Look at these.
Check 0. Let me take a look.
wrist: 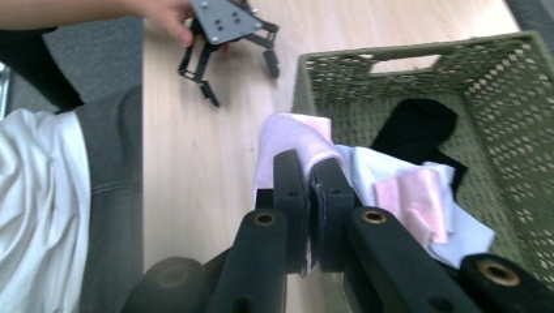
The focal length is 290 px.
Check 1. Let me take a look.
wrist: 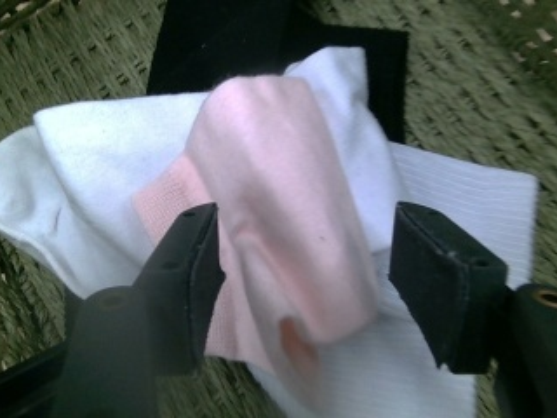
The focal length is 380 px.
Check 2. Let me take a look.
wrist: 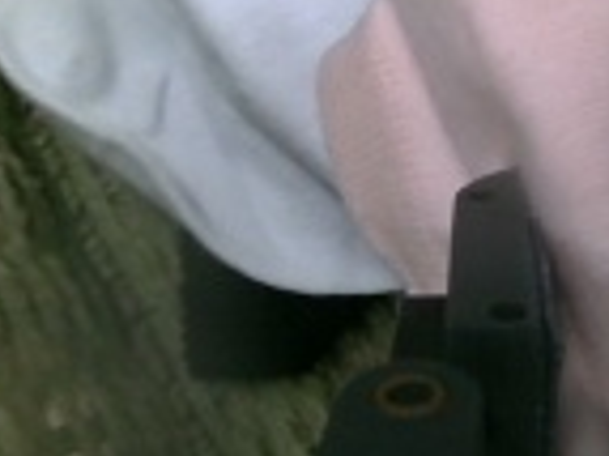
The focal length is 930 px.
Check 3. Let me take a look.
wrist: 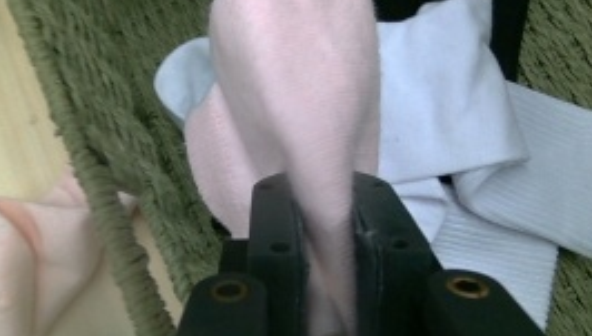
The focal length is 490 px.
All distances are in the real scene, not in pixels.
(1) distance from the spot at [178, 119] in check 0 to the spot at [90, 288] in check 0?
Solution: About 272 mm
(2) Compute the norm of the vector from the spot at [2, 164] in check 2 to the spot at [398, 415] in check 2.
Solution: About 147 mm
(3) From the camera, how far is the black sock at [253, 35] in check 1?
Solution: About 155 mm
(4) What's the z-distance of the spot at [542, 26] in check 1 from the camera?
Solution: About 158 mm
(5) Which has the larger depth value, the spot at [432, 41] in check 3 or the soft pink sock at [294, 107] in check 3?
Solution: The spot at [432, 41] in check 3
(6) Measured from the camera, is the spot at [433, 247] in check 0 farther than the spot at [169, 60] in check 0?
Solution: No
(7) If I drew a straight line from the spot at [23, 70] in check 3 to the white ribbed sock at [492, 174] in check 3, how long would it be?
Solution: About 269 mm
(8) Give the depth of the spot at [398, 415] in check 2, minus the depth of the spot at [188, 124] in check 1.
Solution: -76 mm
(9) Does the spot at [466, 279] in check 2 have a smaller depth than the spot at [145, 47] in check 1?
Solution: Yes
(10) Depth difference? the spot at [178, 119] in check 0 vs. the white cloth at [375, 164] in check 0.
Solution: About 69 mm
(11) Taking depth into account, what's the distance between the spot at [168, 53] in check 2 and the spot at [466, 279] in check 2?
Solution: About 124 mm
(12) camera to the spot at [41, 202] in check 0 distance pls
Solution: About 376 mm
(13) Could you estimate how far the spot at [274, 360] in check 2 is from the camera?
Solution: About 195 mm
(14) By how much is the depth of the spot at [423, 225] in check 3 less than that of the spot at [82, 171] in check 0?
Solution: 215 mm
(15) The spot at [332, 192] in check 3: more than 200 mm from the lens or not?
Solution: No
